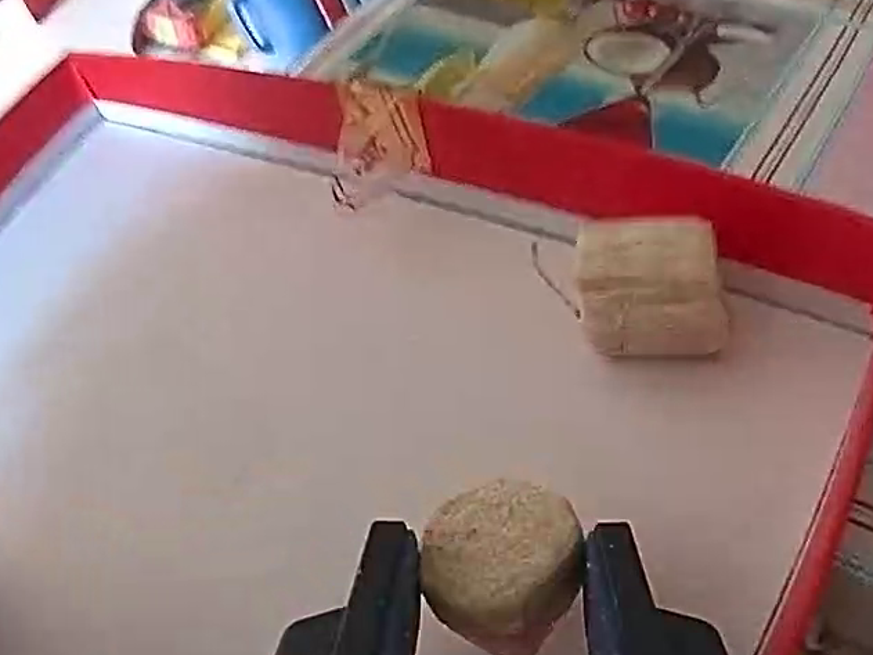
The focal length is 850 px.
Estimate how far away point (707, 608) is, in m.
0.128
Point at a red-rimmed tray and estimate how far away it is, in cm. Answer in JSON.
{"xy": [801, 208], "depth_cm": 14.5}
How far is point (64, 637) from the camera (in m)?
0.150
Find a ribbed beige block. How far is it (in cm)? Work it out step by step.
Location: (655, 291)
Opposite edges: (575, 292), (724, 286)
Span in the image = sqrt((724 - 575)^2 + (292 - 286)^2) = 149 px
Real span: about 2.7 cm
Distance from the camera = focal length * real span / span in the image = 850 * 2.7 / 149 = 15.4 cm
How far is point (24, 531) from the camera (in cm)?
16.9
